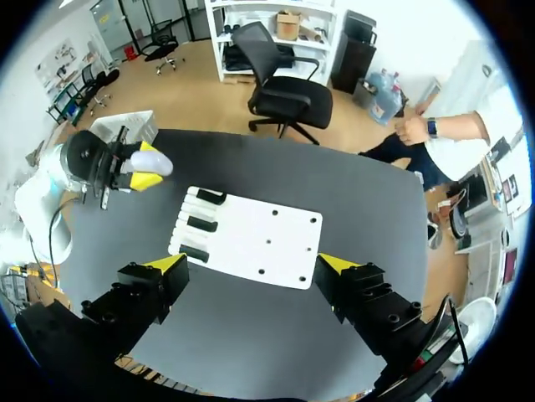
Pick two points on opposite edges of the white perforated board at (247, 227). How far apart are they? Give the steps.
True span ≈ 15.6 cm
Edges: (237, 276), (253, 200)
Span in pixels = √((253 - 237)² + (276 - 200)²) = 78 px
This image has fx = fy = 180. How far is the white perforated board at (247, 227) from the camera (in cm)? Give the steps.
Distance = focal length × true span / span in pixels = 180 × 15.6 / 78 = 36.0 cm
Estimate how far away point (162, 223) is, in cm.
36.0
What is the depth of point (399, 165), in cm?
126.0
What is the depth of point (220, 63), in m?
1.496
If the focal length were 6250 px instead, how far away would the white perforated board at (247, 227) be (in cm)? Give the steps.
Distance = focal length × true span / span in pixels = 6250 × 15.6 / 78 = 1250.0 cm
